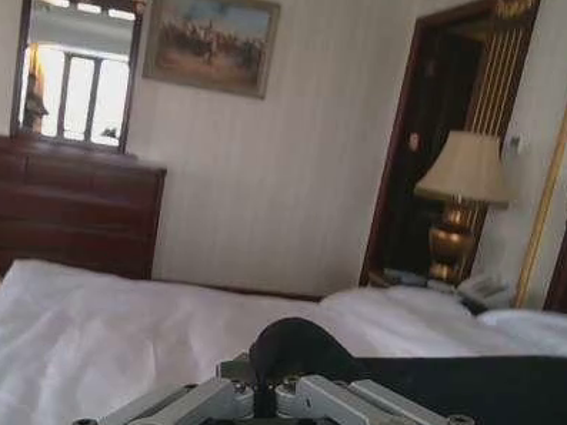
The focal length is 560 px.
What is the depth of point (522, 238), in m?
2.570
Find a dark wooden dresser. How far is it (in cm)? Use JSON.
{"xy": [70, 206], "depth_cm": 313.9}
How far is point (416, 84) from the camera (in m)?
3.713
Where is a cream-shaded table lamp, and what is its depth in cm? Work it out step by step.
Position in the image: (464, 177)
Edges: (430, 246), (495, 137)
Size in pixels = sqrt((495 - 430)^2 + (246 - 137)^2) = 127 px
Actual size: about 58.5 cm
Distance from the camera = focal length * actual size / size in pixels = 560 * 58.5 / 127 = 258.0 cm
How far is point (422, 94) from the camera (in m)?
3.707
